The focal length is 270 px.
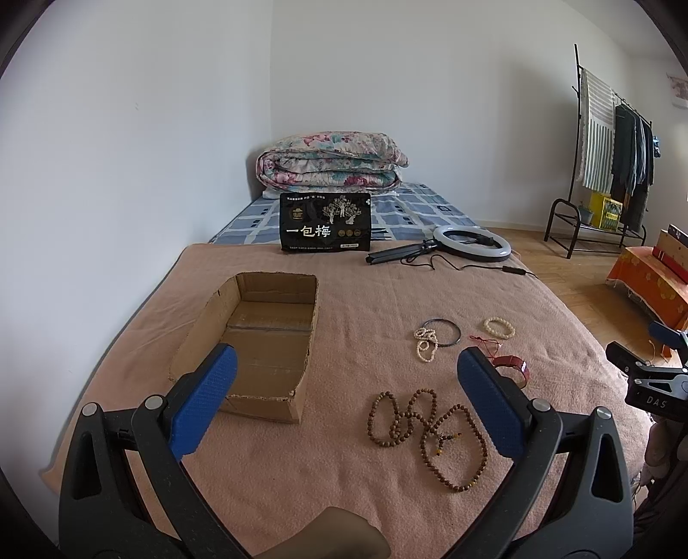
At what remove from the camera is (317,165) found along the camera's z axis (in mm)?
1216

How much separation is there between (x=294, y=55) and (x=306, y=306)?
1.682m

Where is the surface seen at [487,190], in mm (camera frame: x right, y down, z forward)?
(1085, -611, 1753)

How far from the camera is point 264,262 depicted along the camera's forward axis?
0.640m

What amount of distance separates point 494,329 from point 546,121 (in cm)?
215.0

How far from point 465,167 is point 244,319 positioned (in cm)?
181.5

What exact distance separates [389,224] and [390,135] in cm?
97.4

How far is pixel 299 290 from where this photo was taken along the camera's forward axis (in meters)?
0.478

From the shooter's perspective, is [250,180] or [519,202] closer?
[250,180]

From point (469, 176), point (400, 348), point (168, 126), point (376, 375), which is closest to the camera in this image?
point (376, 375)

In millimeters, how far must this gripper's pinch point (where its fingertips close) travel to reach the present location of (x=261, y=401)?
177

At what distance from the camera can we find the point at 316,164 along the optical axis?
1.214 metres

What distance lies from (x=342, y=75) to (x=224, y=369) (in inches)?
71.40

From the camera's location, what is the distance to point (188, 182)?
2.219 ft

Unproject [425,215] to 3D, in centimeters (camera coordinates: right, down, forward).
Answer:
(33.5, -23.1, 106.3)

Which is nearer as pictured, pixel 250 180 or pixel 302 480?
pixel 302 480

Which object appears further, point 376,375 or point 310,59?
point 310,59

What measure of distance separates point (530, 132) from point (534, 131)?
0.140ft

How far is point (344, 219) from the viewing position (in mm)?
674

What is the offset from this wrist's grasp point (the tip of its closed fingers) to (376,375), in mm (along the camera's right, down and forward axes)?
(45, 111, 218)

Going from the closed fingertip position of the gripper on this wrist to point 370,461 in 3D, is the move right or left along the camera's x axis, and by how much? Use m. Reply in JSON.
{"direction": "right", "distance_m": 0.028}

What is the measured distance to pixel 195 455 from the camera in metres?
0.222

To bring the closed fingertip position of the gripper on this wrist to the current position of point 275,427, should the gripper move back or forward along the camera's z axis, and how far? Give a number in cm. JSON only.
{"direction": "forward", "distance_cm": 14.3}

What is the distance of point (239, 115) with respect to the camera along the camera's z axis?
3.274 ft

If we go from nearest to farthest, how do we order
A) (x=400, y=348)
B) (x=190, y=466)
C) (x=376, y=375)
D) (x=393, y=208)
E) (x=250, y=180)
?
(x=190, y=466) < (x=376, y=375) < (x=400, y=348) < (x=393, y=208) < (x=250, y=180)

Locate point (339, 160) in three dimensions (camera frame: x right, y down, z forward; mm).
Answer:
(-29, -534, 1211)

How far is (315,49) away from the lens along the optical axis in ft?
4.147
